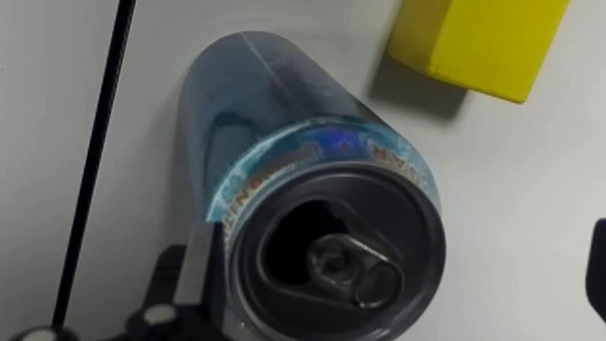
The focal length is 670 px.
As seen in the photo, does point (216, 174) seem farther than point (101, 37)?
No

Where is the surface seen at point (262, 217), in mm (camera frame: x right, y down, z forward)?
(-10, 11, 158)

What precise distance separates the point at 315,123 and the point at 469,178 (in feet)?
0.688

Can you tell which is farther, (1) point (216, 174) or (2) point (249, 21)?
(2) point (249, 21)

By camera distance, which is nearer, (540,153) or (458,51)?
(458,51)

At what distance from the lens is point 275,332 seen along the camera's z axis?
0.167 metres

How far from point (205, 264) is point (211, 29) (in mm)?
187

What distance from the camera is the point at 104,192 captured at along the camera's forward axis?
0.318m

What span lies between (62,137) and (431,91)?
18.0cm

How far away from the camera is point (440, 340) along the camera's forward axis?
15.38 inches

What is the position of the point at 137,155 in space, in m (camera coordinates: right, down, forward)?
(-0.079, -0.007, 0.315)

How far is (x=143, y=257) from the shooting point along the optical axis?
0.334m

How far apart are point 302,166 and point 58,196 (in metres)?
0.196

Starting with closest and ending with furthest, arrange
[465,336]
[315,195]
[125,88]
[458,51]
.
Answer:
[315,195] → [458,51] → [125,88] → [465,336]

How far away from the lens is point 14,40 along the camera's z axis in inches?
11.24

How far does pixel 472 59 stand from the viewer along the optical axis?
282 mm

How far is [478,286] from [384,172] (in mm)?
248

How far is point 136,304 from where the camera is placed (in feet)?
1.121

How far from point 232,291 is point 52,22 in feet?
0.596

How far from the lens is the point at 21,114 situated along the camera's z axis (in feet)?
0.974

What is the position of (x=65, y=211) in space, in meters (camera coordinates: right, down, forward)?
(-0.114, 0.020, 0.317)

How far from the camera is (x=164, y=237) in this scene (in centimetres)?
33.2

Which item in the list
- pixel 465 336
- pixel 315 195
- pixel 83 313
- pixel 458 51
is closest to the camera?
pixel 315 195
